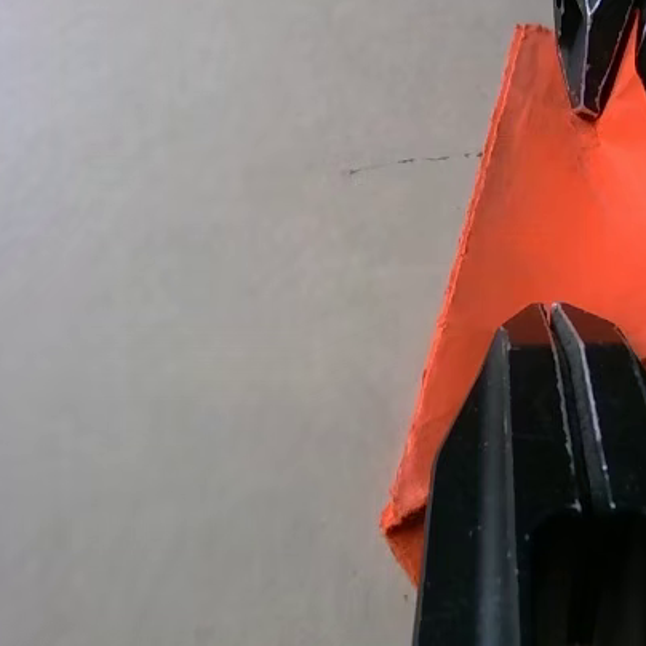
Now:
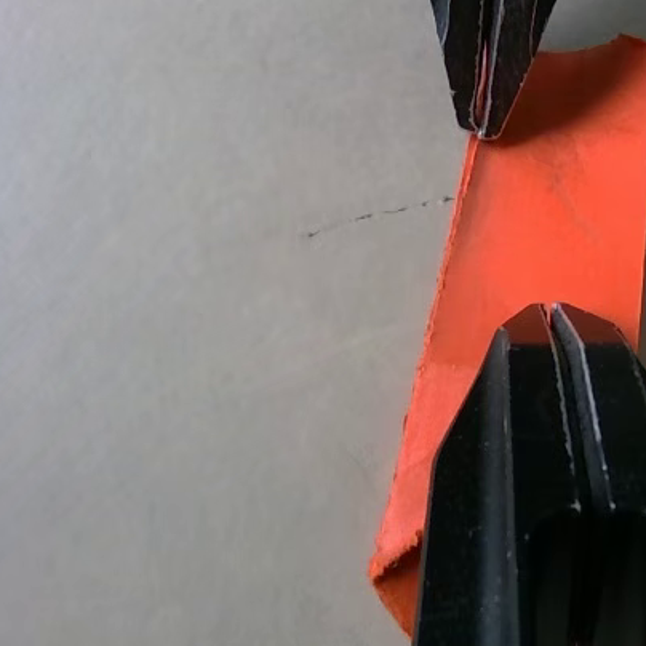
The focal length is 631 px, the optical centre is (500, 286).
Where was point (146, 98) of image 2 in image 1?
[211, 35]
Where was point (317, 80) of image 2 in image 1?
[376, 36]
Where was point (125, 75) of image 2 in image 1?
[194, 14]
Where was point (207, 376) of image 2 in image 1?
[233, 290]
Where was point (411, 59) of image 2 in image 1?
[470, 27]
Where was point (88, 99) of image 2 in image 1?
[157, 32]
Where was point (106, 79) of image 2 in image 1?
[176, 15]
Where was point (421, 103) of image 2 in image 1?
[474, 65]
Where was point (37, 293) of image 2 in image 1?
[82, 197]
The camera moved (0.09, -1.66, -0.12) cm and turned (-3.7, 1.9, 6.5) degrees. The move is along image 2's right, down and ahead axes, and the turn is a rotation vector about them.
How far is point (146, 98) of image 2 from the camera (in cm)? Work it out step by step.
In image 1: (211, 35)
Lens distortion: small
Without the rotation = (211, 35) rotated by (3.7, -1.9, -6.5) degrees = (147, 19)
Parallax in y = 19 − 98 = -79 px
Pixels from centre = 19 − 286 = -267 px
Depth = (focal length × move down − pixels from centre × move ahead) / parallax = (631 × (-1.66) − (-267) × (-0.12)) / (-79) = (-1047.46 − 32.04) / (-79) = -1079.5 / (-79) = 13.7 cm
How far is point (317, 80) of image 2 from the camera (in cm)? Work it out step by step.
In image 1: (376, 36)
Lens distortion: small
Without the rotation = (376, 36) rotated by (3.7, -1.9, -6.5) degrees = (319, 3)
Parallax in y = 3 − 80 = -77 px
Pixels from centre = 3 − 286 = -283 px
Depth = (focal length × move down − pixels from centre × move ahead) / parallax = (631 × (-1.66) − (-283) × (-0.12)) / (-77) = (-1047.46 − 33.96) / (-77) = -1081.42 / (-77) = 14.0 cm
